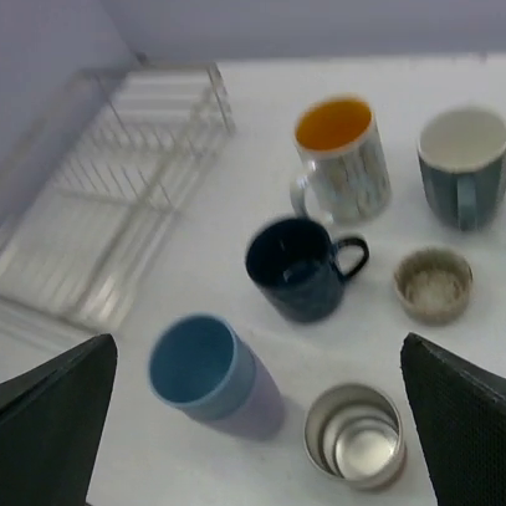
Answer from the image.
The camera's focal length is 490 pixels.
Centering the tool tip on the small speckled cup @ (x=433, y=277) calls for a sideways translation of 177 millimetres right.
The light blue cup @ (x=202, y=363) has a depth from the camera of 429 millimetres.
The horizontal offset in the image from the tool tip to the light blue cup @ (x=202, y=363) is 49 millimetres left.
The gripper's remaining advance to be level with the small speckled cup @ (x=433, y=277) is 235 millimetres.
